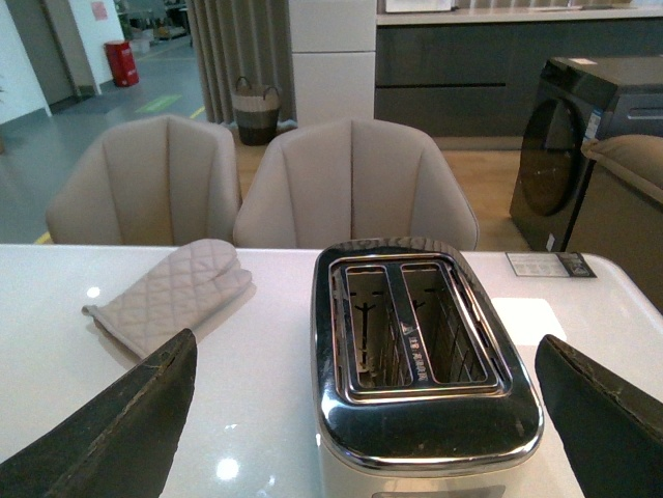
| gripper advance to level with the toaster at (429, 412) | 10 centimetres |
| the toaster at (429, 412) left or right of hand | right |
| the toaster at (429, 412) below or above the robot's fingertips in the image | below |
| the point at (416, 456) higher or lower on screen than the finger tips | lower |
